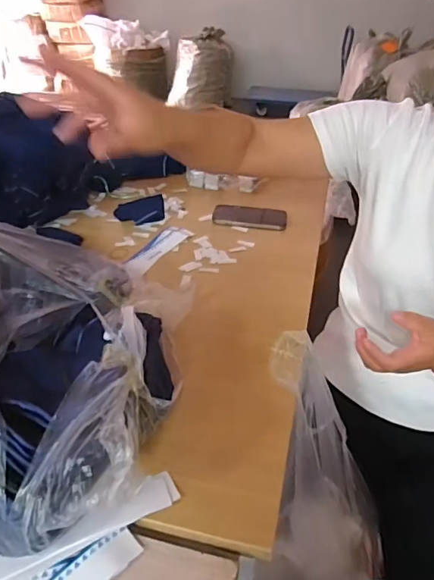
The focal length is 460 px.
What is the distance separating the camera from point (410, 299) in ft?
2.119

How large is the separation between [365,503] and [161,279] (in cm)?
45.9

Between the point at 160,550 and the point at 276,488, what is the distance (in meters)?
0.126

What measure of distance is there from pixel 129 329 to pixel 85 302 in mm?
84

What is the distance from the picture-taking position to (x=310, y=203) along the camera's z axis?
976 mm

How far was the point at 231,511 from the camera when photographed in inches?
18.34

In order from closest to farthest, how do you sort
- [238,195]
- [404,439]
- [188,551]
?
[188,551] < [404,439] < [238,195]

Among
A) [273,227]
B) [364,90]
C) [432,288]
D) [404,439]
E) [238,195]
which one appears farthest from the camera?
[364,90]

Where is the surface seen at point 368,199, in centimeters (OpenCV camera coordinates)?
(22.2, -13.2, 65.7)

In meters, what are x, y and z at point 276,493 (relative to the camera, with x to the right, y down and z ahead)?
(0.061, 0.204, 0.479)

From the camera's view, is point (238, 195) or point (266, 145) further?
point (238, 195)

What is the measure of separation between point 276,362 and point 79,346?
0.252 metres

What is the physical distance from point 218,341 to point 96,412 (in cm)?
26.0

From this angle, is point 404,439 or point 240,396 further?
point 404,439

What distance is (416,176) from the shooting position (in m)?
0.607

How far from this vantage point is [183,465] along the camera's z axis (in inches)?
19.81

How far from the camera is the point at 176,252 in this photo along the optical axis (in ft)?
2.791

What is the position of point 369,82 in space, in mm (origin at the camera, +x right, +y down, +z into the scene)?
(746, -1017, 2167)

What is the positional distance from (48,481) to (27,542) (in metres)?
0.052

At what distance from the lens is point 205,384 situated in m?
0.592

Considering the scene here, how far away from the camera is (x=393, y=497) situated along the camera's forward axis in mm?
733

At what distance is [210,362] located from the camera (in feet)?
2.035

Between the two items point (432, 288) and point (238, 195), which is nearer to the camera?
point (432, 288)
